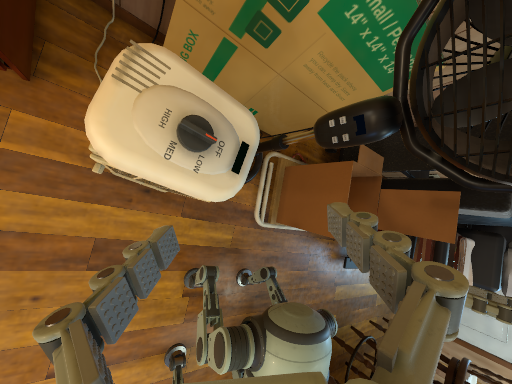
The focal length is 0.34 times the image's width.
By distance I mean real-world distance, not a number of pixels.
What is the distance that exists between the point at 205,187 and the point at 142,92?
132 millimetres

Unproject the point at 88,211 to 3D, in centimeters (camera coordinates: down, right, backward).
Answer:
(6.9, -59.6, -68.1)

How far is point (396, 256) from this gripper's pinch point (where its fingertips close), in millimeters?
92

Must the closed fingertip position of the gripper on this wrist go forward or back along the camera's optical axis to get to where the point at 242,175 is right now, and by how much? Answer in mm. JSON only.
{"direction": "forward", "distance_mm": 153}

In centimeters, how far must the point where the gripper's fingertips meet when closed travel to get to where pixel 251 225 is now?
94.2

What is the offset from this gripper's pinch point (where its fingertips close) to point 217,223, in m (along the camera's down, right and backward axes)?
(0.131, -0.189, -0.813)

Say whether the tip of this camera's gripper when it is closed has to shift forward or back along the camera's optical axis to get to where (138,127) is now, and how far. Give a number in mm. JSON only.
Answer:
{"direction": "forward", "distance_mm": 69}

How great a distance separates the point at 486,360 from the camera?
2180 mm

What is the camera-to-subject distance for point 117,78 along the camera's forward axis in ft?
0.673

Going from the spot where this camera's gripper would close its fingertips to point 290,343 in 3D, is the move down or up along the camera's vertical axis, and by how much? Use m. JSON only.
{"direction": "down", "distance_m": 0.347}

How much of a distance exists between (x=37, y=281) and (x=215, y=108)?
84.3 cm

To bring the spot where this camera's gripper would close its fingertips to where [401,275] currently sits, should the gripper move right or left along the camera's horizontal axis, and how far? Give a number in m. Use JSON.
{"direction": "right", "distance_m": 0.059}

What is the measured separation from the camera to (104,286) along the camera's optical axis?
0.293 ft

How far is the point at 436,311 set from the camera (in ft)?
0.202

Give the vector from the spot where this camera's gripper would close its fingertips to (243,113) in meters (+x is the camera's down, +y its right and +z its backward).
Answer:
(-0.147, -0.015, -0.146)

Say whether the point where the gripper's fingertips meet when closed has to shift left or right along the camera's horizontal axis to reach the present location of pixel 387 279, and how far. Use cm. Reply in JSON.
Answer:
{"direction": "right", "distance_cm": 5.9}

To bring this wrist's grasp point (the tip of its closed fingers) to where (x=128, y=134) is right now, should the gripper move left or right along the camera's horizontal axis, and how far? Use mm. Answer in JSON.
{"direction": "left", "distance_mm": 138}

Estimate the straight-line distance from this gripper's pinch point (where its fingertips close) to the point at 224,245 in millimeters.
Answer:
891

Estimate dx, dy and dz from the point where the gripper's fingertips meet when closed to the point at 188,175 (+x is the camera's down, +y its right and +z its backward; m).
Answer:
(-0.049, -0.085, -0.105)

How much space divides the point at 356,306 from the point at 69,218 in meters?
2.160
